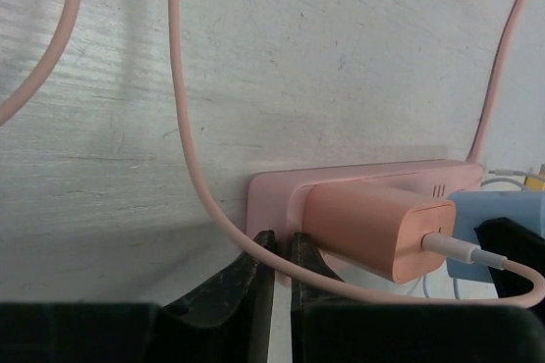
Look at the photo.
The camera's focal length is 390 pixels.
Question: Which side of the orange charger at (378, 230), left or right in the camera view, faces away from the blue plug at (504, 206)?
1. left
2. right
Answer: 1

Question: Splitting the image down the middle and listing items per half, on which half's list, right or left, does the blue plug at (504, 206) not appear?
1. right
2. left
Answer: 2

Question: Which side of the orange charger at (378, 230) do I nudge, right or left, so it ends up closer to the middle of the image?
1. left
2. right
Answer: 2

